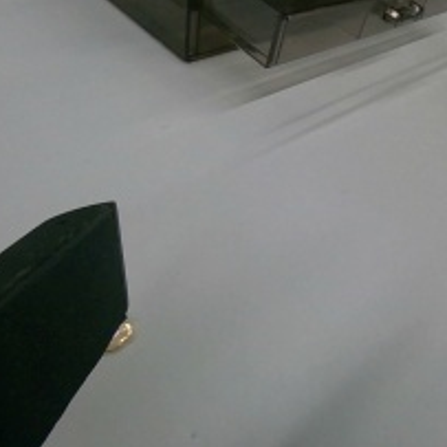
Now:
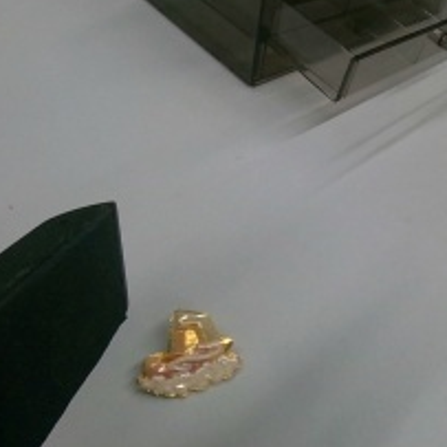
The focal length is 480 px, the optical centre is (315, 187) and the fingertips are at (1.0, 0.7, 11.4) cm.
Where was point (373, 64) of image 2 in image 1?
[308, 31]
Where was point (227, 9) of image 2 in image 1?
out of view
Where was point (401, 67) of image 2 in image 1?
[344, 41]
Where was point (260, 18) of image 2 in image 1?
out of view
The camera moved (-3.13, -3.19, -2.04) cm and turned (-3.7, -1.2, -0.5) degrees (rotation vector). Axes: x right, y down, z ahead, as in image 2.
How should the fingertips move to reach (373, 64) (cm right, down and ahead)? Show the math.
Same point in image 1: (308, 31)
Lens distortion: small
Corrected for the turn = (308, 31) rotated by (3.7, 1.2, 0.5) degrees = (320, -4)
Parallax in y = -4 - 64 = -68 px
Pixels from centre = -4 - 187 = -191 px
Depth = (focal length * move down - pixels from centre * move ahead) / parallax = (480 * (-3.19) - (-191) * (-2.04)) / (-68) = (-1531.2 - 389.64) / (-68) = -1920.84 / (-68) = 28.2 cm
Right of the camera = (x - centre x) * depth / focal length = (373 - 315) * 28.2 / 480 = 3.4 cm
Down from the camera = (y - centre y) * depth / focal length = (64 - 187) * 28.2 / 480 = -7.2 cm
Offset = (right, down, depth) - fingertips = (3.4, -7.2, 28.2) - (1.0, 0.7, 11.4) = (2.4, -7.9, 16.8) cm
Between the fingers? no
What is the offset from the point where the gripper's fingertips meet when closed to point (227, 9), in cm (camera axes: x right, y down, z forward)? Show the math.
Same point in image 1: out of view, so can't triangulate
Depth by eye ≈ 29.8 cm
Right of the camera = (x - centre x) * depth / focal length = (227 - 315) * 29.8 / 480 = -5.5 cm
Down from the camera = (y - centre y) * depth / focal length = (9 - 187) * 29.8 / 480 = -11.1 cm
Offset = (right, down, depth) - fingertips = (-5.5, -11.1, 29.8) - (1.0, 0.7, 11.4) = (-6.5, -11.8, 18.4) cm
Between the fingers? no
